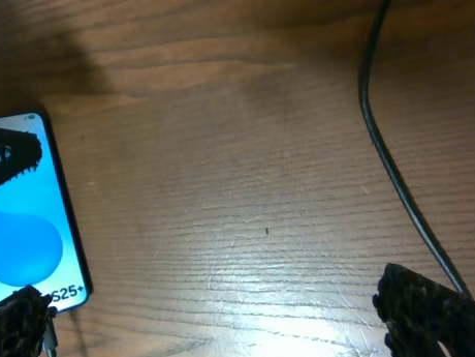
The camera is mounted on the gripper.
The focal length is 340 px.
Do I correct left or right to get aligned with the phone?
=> left
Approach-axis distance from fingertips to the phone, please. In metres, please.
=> 0.149
